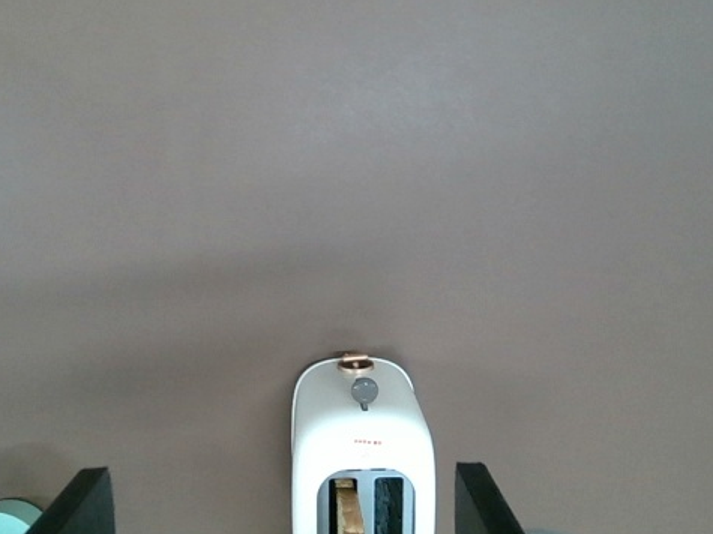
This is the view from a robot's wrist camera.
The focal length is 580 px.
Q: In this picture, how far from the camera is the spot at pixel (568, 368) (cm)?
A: 68.5 cm
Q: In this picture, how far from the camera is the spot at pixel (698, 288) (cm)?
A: 67.6 cm
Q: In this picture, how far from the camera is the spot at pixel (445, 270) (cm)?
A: 65.6 cm
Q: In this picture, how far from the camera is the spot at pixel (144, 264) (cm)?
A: 63.5 cm
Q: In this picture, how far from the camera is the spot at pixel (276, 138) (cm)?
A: 61.9 cm
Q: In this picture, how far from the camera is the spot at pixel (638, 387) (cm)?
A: 69.4 cm
